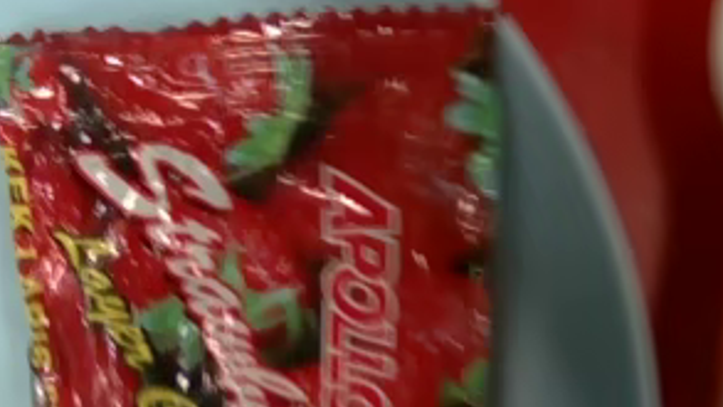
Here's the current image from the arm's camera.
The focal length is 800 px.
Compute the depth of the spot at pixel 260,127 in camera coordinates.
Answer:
About 90 mm.
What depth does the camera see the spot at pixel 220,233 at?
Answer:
About 90 mm.
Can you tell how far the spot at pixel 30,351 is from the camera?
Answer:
About 92 mm.
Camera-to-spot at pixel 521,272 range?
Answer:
About 105 mm.
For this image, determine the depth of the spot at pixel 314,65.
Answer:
About 91 mm.
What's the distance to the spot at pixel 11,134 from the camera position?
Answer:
About 90 mm.
